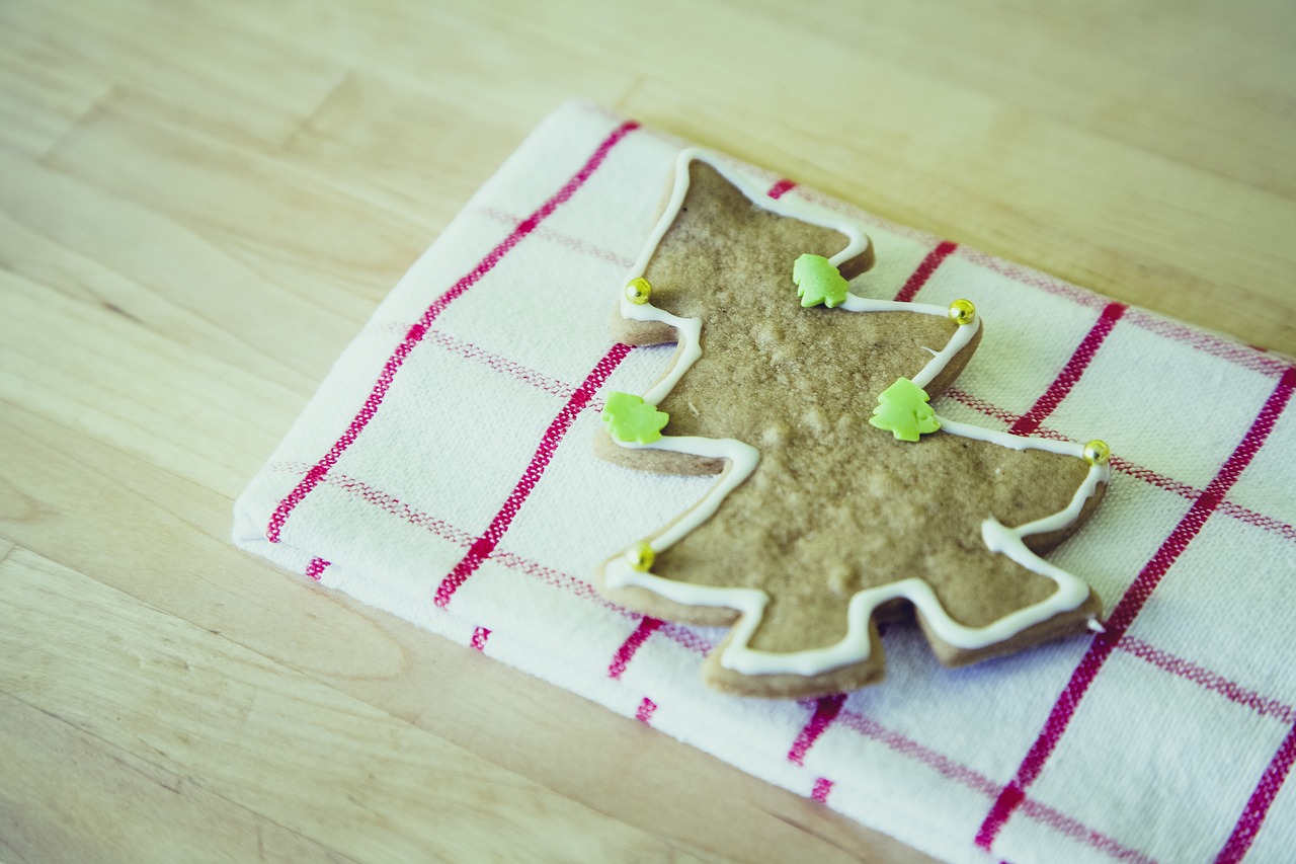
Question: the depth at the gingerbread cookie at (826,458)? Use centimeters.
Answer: 27.4 centimeters

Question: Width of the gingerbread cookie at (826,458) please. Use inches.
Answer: 3.5 inches

